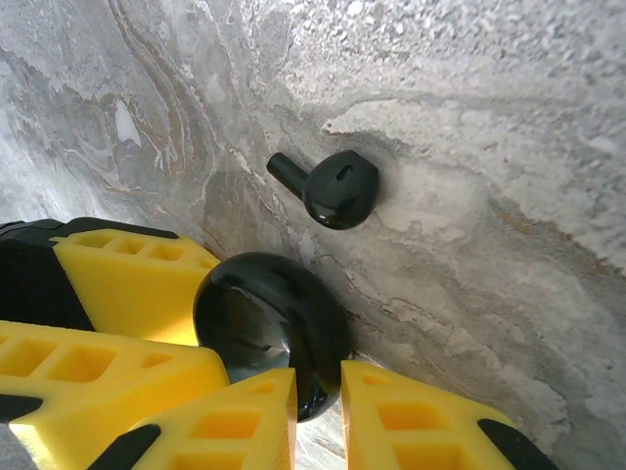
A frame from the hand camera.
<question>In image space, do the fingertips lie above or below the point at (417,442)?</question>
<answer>above</answer>
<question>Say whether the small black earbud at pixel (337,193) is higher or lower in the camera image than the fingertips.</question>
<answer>higher</answer>
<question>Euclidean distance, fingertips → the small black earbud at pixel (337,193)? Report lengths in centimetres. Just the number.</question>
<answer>4.7</answer>
